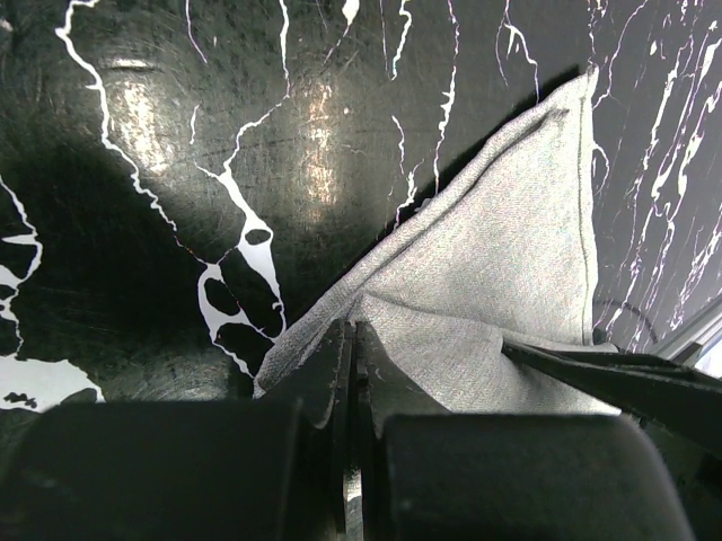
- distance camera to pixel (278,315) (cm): 14
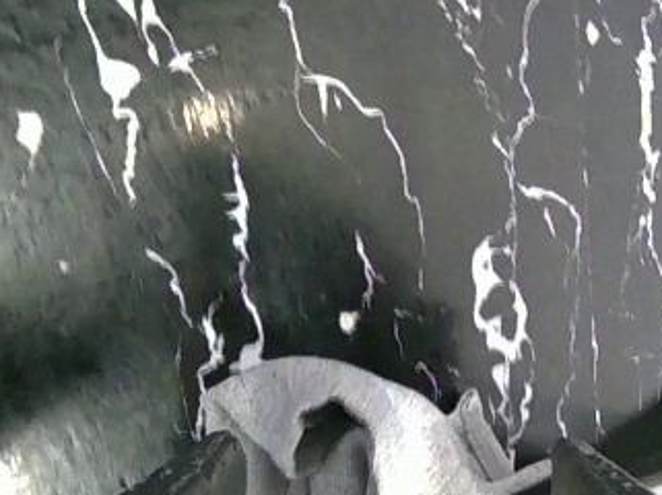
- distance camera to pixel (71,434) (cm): 17
